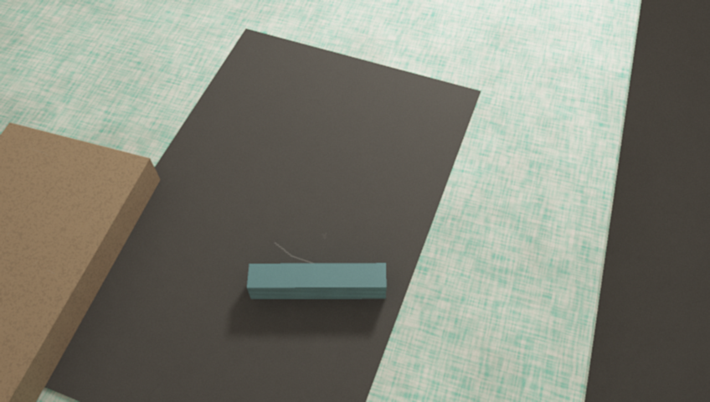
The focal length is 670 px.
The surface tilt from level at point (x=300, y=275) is 0 deg.
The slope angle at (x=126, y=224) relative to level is 90 deg.
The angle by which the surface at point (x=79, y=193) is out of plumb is 90 deg.
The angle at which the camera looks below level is 58 deg.
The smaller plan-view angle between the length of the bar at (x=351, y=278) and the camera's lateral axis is 0 deg.
